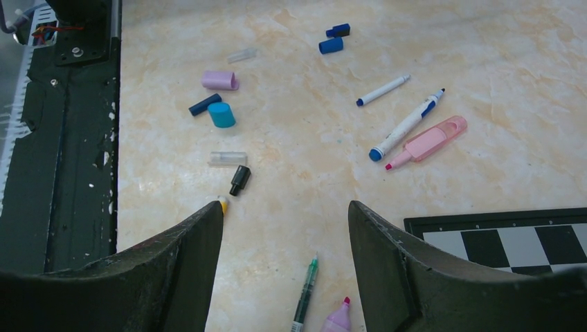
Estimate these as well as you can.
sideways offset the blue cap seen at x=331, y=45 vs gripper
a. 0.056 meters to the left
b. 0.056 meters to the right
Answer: b
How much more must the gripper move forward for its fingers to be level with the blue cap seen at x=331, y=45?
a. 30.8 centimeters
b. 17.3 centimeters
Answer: a
